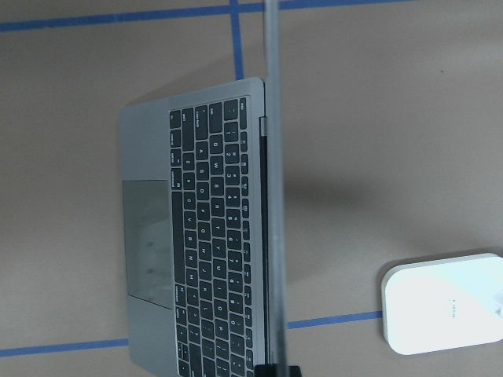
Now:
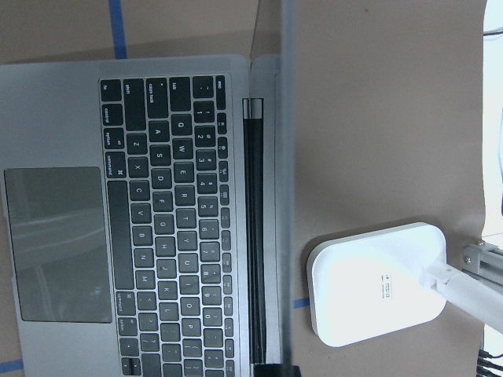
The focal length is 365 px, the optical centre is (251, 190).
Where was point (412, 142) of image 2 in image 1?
[483, 182]
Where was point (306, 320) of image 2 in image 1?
[379, 330]
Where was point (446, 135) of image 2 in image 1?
out of view
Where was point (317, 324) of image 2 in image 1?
[387, 334]
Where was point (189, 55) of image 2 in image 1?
[292, 116]
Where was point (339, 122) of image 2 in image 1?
[414, 166]
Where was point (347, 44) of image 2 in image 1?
[424, 101]
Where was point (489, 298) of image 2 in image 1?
out of view
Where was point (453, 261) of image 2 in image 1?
out of view
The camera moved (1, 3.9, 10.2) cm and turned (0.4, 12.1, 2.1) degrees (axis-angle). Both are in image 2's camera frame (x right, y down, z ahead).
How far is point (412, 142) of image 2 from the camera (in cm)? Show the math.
In image 1: (483, 182)
Lens distortion: small
Without the rotation = (483, 182) rotated by (-0.4, -12.1, -2.1) degrees = (386, 179)
Parallax in y = 179 - 142 = 37 px
Pixels from centre = 179 - 190 = -11 px
Depth = (focal length * move down - pixels from centre * move ahead) / parallax = (365 * 3.9 - (-11) * 10.2) / 37 = (1423.5 - (-112.2)) / 37 = 1535.7 / 37 = 41.5 cm
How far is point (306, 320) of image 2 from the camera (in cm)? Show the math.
In image 1: (379, 330)
Lens distortion: small
Without the rotation = (379, 330) rotated by (-0.4, -12.1, -2.1) degrees = (302, 323)
Parallax in x = 302 - 306 = -4 px, too small to triangulate
Estimated depth ≈ 40.3 cm
